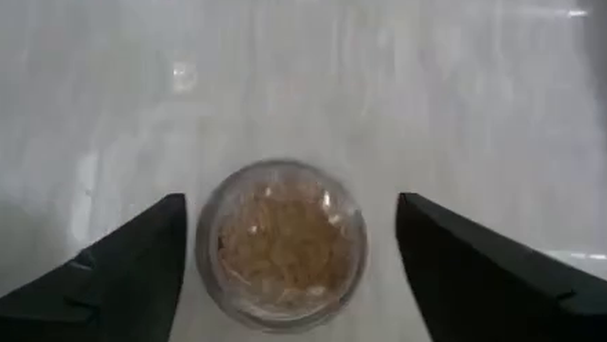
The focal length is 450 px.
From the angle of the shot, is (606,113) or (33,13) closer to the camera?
(33,13)

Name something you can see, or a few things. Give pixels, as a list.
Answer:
- lone jar (282,240)

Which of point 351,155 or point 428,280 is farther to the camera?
point 351,155

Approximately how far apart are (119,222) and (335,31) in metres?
0.106

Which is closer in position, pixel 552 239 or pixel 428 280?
pixel 428 280

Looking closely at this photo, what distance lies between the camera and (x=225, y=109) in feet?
0.525

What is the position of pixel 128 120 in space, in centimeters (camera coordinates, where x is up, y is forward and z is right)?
(1.8, 15.5, -6.3)

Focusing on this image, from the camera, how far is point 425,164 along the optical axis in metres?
0.166

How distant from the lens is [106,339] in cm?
6.0

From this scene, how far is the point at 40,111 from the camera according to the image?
0.496 feet

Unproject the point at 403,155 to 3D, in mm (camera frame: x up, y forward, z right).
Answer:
(6, 166, 35)

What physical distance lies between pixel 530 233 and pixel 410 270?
0.084 metres

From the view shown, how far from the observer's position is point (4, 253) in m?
0.141

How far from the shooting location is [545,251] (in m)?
0.166

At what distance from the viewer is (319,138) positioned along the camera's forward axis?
0.533 feet

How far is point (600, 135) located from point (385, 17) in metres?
0.092

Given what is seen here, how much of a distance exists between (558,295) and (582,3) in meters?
0.168

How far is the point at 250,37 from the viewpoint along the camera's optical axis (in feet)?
0.546
